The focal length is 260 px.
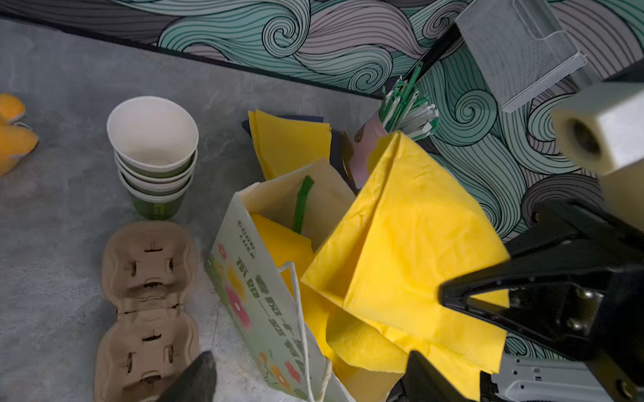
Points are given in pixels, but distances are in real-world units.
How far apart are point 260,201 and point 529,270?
0.23 meters

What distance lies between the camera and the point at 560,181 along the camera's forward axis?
0.64 m

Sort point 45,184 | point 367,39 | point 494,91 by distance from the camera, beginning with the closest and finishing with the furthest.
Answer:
point 45,184 < point 494,91 < point 367,39

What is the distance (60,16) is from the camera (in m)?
0.48

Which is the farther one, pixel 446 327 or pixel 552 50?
pixel 552 50

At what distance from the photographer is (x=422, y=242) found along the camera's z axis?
0.16m

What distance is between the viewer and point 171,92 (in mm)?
534

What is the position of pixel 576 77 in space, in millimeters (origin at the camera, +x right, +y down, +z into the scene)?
(546, -247, 597)

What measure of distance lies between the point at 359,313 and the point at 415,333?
41mm

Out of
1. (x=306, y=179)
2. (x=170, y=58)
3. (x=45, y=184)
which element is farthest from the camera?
(x=170, y=58)

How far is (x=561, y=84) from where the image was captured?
63.7cm

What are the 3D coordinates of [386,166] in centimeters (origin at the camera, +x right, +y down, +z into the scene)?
(4.0, -2.0, 16.7)

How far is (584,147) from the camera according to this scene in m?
0.14

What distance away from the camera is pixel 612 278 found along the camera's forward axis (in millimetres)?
130

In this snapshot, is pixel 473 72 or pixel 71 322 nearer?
pixel 71 322

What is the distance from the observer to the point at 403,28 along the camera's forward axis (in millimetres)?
774

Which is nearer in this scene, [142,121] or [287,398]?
[142,121]

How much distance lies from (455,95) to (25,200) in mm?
1002

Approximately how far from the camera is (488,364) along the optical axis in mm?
167

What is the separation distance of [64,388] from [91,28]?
0.60 meters

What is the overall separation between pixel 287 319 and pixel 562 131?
22.0cm

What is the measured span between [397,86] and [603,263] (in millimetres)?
508

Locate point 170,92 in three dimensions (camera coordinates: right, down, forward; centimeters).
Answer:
(-31.4, -20.8, 53.2)
